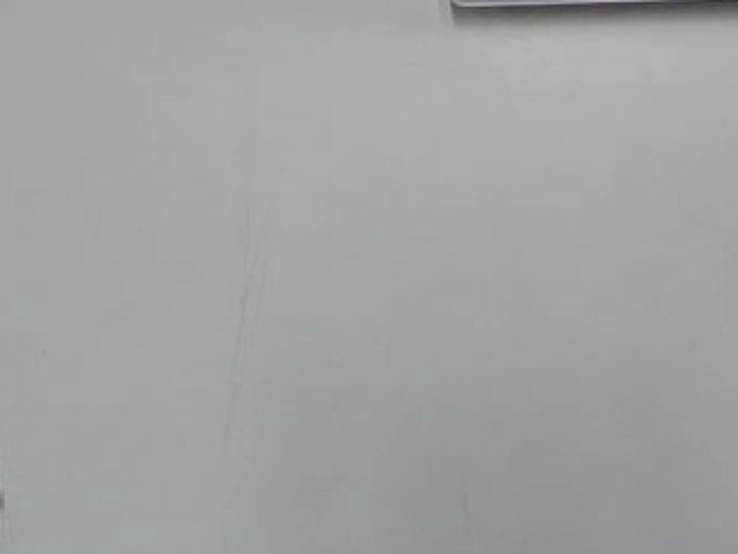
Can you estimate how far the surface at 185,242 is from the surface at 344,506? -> They're about 137mm apart.
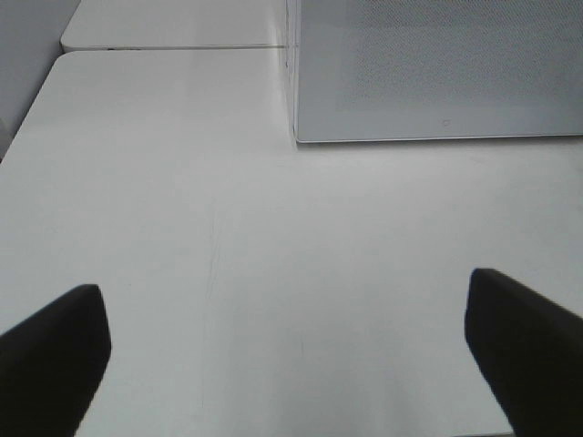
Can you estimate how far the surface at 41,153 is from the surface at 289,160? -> They're about 295mm apart.
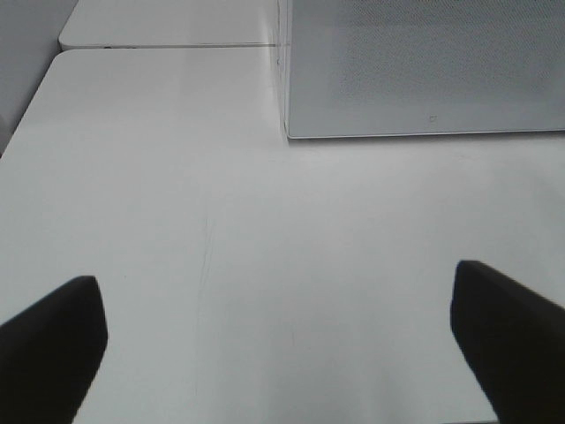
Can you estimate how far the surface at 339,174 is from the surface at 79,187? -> They're about 299mm apart.
